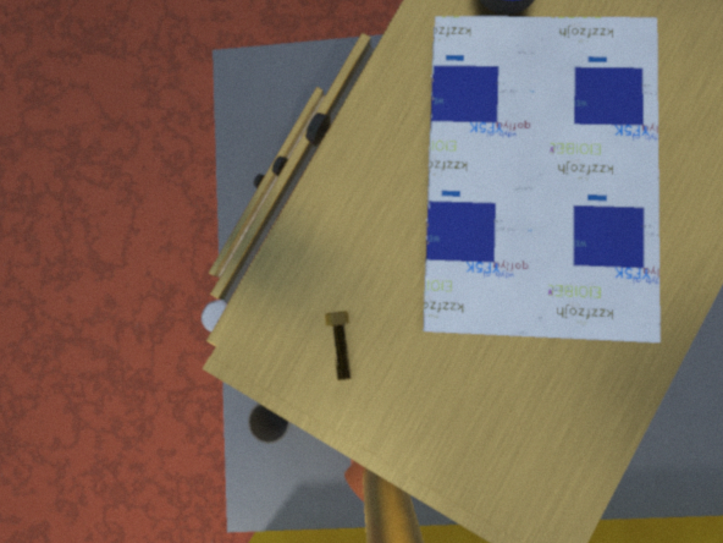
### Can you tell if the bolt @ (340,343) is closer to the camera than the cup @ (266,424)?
yes

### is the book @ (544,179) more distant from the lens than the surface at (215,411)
no

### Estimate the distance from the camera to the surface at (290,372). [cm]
32.1

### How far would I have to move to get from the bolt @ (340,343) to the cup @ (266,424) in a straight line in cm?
62.6

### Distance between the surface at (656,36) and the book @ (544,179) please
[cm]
12.0

